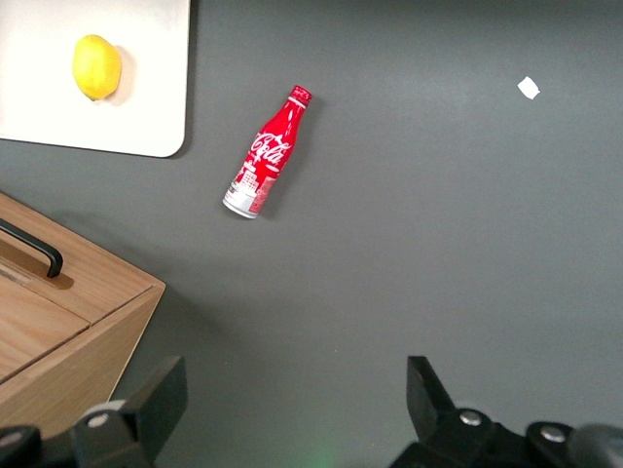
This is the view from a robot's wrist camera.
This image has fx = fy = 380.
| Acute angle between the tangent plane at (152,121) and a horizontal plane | 0 degrees |
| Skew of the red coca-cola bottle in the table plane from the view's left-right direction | 60 degrees |
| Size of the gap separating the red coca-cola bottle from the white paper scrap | 29 centimeters |
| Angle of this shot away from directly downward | 11 degrees |
